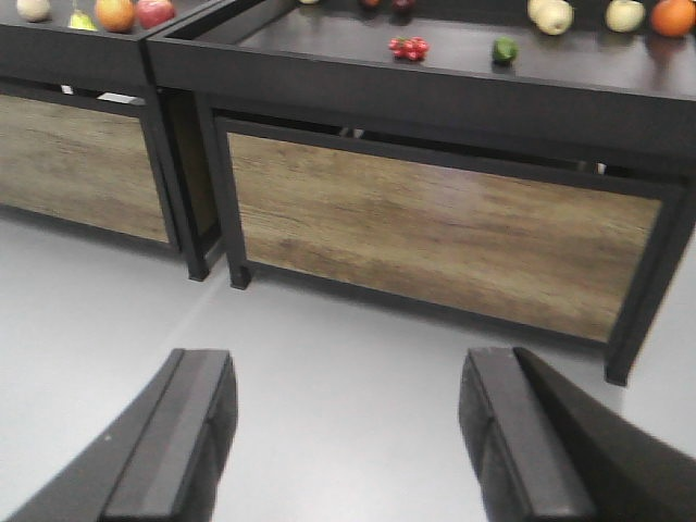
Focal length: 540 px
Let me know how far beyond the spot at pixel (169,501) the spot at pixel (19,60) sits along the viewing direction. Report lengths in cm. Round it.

117 cm

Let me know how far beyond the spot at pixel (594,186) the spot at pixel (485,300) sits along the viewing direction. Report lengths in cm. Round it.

25 cm

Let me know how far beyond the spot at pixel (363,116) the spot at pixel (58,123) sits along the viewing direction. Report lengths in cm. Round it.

35 cm

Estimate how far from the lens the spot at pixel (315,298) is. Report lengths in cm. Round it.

156 cm

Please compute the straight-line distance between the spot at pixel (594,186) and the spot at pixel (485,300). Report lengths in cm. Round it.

38 cm

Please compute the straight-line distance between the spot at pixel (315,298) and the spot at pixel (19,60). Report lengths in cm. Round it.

94 cm

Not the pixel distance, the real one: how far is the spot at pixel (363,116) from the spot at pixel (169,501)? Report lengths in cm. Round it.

104 cm

